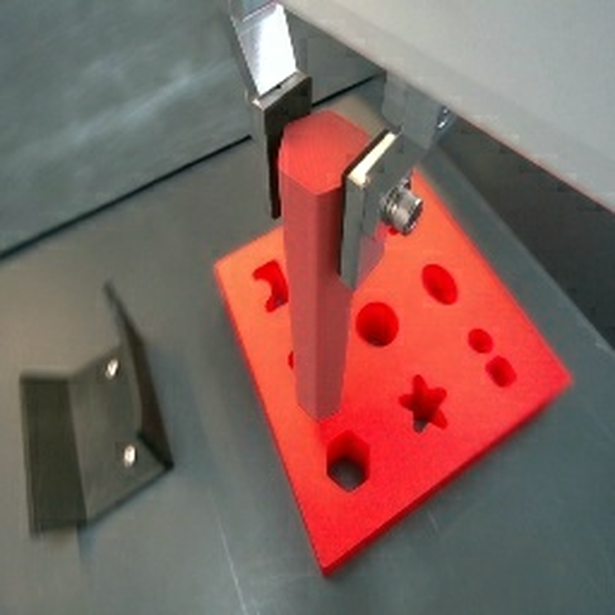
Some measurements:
How far is the spot at column 431, row 128 from me, looking through this camera? (Unit: millimeters)
Answer: 93
Checking: how far is the spot at column 500, row 253 from my camera right now? (Unit: millimeters)
Answer: 415
Can you tell how much farther the camera is from the spot at column 234, row 190 than from the spot at column 186, row 387? (Unit: millimeters)
Answer: 114
Judging from the image, how far is the spot at column 431, row 128 from the spot at column 186, row 387? (Unit: millimeters)
Answer: 324
